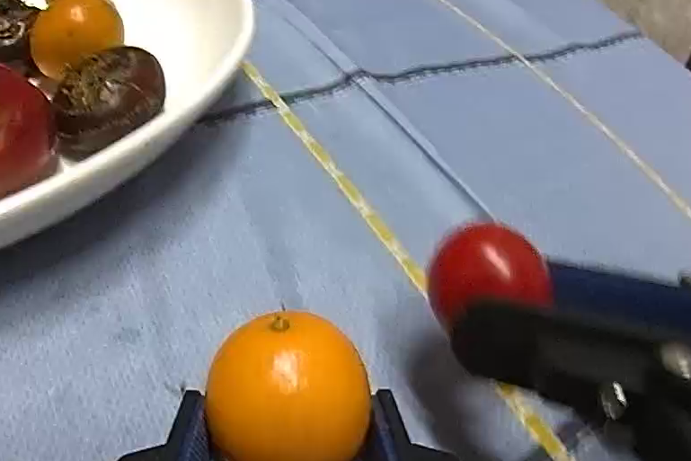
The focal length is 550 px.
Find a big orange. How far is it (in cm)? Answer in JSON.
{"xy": [286, 392], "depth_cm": 10.2}
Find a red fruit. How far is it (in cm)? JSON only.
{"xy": [485, 261], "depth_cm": 11.3}
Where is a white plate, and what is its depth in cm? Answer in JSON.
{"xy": [181, 6], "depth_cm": 23.2}
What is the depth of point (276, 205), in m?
0.179
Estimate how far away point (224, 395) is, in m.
0.106
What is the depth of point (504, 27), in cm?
29.6
